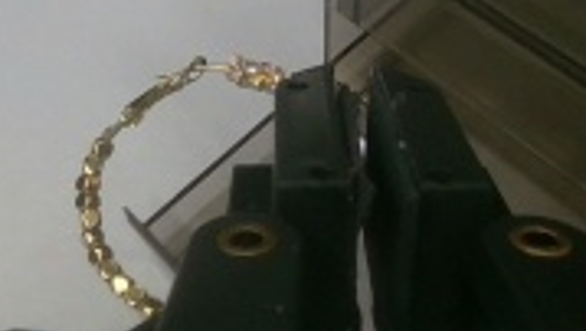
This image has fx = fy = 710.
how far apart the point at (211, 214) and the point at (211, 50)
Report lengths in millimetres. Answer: It comes to 58 millimetres.
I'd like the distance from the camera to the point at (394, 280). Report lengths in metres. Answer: Roughly 0.081 metres.
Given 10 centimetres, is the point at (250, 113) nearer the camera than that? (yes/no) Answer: no
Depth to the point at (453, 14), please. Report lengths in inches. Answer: Approximately 5.9 inches.
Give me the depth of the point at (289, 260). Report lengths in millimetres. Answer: Roughly 70 millimetres from the viewpoint.
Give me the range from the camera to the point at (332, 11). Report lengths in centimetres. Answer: The point at (332, 11) sits about 18.4 centimetres away.
